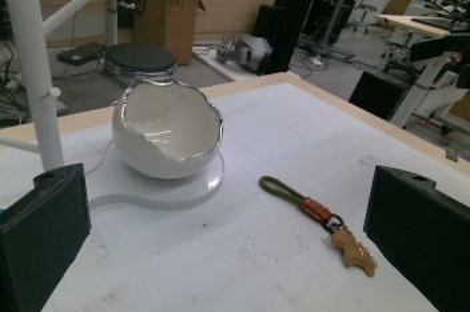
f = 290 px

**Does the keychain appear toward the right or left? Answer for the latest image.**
right

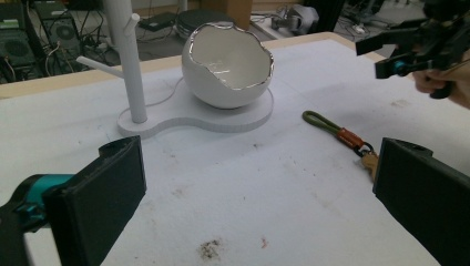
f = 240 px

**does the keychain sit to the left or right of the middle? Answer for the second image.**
right

